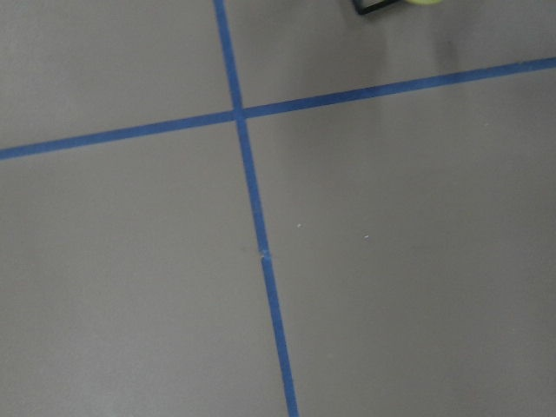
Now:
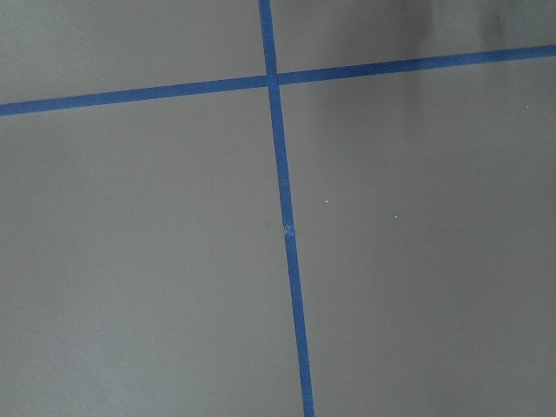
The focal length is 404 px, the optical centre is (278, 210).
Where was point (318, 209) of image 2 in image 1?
[291, 234]
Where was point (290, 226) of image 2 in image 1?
[266, 250]
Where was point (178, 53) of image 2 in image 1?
[150, 94]
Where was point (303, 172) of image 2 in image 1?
[274, 199]
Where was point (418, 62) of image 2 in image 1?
[377, 89]
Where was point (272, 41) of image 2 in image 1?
[237, 78]
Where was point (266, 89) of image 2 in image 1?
[234, 123]
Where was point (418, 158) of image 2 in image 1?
[383, 179]
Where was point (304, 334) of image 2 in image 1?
[285, 354]
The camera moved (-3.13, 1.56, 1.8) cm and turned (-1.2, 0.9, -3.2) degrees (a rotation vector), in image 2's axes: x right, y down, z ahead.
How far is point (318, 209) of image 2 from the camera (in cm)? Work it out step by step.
Match in image 1: (291, 234)
Lens distortion: small
With the camera's turn undone = (291, 234) rotated by (1.2, -0.9, 3.2) degrees = (284, 226)
Disparity in x = 284 − 318 = -34 px
Pixels from centre = 284 − 278 = 6 px
Depth = (focal length × move right − pixels from centre × move ahead) / disparity = (404 × (-3.13) − 6 × 1.8) / (-34) = (-1264.52 − 10.8) / (-34) = -1275.32 / (-34) = 37.5 cm
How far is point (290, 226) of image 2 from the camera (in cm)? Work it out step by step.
Match in image 1: (266, 250)
Lens distortion: small
With the camera's turn undone = (266, 250) rotated by (1.2, -0.9, 3.2) degrees = (258, 241)
Disparity in x = 258 − 290 = -32 px
Pixels from centre = 258 − 278 = -20 px
Depth = (focal length × move right − pixels from centre × move ahead) / disparity = (404 × (-3.13) − (-20) × 1.8) / (-32) = (-1264.52 − (-36)) / (-32) = -1228.52 / (-32) = 38.4 cm
